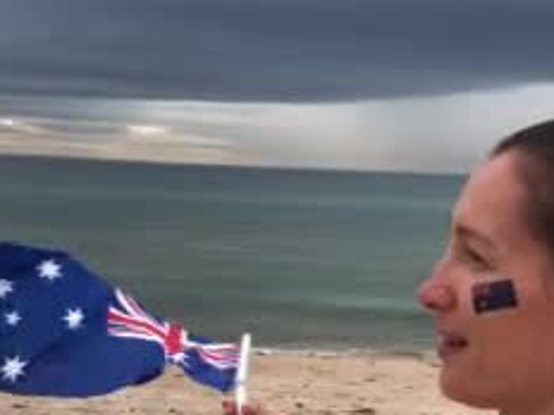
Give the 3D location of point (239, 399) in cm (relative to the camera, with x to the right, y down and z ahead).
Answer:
(-6, 31, 210)

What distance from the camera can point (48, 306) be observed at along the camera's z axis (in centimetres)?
245

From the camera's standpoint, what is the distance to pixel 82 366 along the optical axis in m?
2.50

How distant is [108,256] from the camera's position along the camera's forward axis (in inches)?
2071

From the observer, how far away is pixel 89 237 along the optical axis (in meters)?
68.3

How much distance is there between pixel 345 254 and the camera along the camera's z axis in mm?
58096

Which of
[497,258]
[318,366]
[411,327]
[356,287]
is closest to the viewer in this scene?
[497,258]

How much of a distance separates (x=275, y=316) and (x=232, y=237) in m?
39.5

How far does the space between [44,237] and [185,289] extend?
34.7 meters

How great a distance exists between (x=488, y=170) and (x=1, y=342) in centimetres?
128

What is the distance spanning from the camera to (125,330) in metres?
2.55

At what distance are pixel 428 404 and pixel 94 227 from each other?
64.8 m

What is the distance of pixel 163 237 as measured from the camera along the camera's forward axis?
67.9 m

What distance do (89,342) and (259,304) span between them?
30420 millimetres

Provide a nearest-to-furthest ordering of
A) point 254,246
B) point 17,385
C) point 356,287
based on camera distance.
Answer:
1. point 17,385
2. point 356,287
3. point 254,246

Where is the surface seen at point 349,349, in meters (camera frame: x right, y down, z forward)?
(1.35, 2.63, 24.34)

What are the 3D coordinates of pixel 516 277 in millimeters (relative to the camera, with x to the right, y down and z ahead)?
(247, 72, 1356)

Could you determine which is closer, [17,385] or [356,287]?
[17,385]

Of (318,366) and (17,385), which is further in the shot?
(318,366)

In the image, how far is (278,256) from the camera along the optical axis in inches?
2114

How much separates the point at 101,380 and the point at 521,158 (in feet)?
4.32

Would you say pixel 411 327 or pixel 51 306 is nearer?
pixel 51 306

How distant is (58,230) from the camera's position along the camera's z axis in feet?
252
